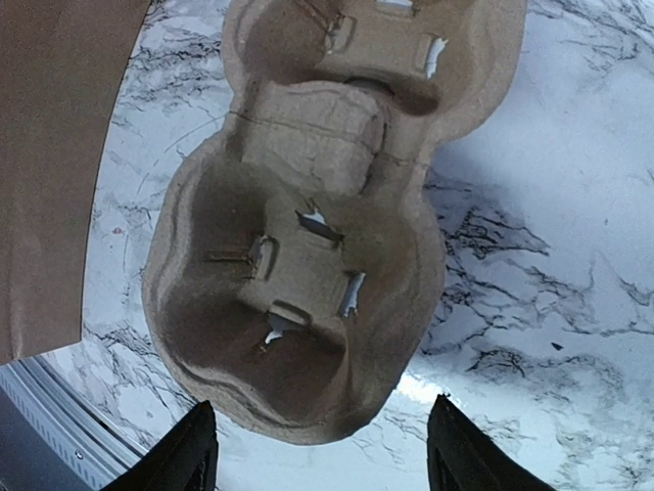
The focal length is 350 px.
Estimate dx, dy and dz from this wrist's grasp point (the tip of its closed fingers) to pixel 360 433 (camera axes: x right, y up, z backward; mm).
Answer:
(19, -40, -59)

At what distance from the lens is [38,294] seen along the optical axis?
0.175 metres

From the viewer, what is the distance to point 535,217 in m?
0.125

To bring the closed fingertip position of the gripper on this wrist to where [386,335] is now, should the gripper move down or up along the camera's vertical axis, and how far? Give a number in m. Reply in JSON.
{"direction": "up", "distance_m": 0.024}

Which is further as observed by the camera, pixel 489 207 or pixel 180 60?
pixel 180 60

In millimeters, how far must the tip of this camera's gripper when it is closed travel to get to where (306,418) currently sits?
25

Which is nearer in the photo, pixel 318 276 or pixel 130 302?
pixel 318 276

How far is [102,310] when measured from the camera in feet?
0.658

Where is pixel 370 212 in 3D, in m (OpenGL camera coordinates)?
(0.017, 0.010, -0.117)

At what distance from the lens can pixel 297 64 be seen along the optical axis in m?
0.134

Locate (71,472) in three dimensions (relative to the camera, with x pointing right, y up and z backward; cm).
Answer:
(-25.7, -23.8, -24.8)

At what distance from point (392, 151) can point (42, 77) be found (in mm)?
186

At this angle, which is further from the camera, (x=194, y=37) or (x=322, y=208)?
(x=194, y=37)

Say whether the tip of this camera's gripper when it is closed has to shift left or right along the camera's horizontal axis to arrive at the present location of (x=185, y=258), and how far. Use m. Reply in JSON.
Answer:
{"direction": "left", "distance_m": 0.051}

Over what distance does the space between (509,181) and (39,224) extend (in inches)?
9.78

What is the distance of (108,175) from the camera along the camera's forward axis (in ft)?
0.630

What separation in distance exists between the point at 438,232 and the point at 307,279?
71 millimetres

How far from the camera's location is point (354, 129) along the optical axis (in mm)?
97

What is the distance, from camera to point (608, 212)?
11.4cm

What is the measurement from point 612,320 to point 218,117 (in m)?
0.210

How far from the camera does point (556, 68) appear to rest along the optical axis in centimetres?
11.6

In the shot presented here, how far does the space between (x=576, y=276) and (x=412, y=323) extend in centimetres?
8.3

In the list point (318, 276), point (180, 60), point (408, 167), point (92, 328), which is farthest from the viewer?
point (92, 328)

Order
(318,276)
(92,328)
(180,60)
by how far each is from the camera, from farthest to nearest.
(92,328)
(180,60)
(318,276)

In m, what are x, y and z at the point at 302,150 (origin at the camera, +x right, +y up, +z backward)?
(-0.005, 0.028, -0.105)

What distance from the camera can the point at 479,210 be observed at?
0.132 metres

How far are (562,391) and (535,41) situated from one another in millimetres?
156
